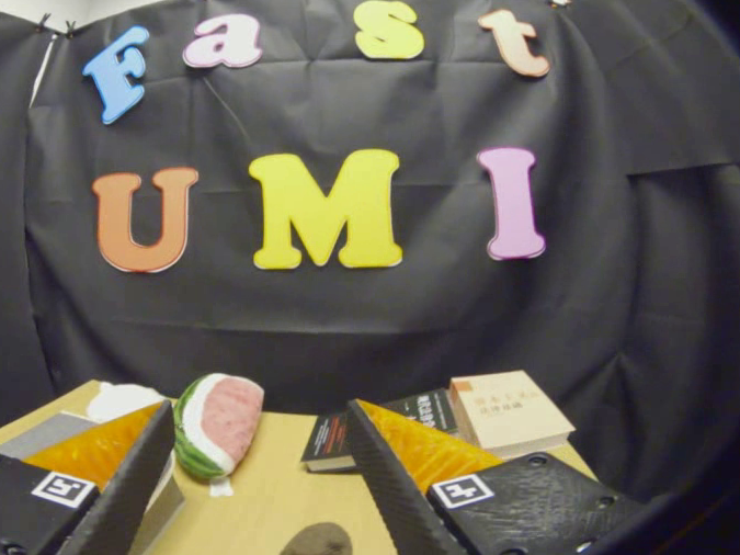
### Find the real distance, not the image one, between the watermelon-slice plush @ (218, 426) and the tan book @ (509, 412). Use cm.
48.5 cm

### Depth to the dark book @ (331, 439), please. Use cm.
58.1 cm

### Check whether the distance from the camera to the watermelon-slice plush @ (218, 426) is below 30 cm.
No

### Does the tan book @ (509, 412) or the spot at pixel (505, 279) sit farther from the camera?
The spot at pixel (505, 279)

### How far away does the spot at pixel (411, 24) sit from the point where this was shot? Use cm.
75.9 cm

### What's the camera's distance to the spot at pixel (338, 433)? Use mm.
595 mm

